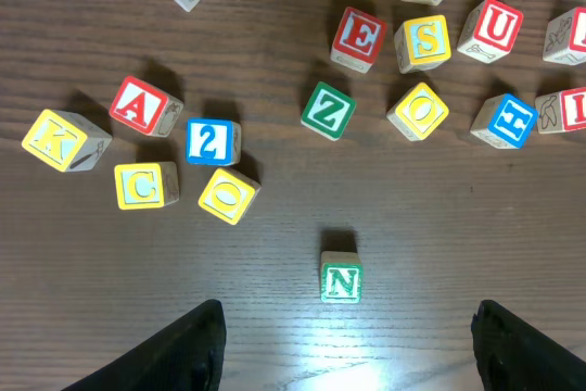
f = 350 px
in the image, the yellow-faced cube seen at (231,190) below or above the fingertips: above
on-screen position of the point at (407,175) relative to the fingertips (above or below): above
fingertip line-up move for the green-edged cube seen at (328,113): 1.2 centimeters left, 1.7 centimeters up
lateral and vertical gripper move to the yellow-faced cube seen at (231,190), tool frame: 7.8 centimeters left, 3.0 centimeters down
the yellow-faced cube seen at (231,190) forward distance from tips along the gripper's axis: 14.6 centimeters
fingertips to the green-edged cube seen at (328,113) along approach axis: 17.0 centimeters
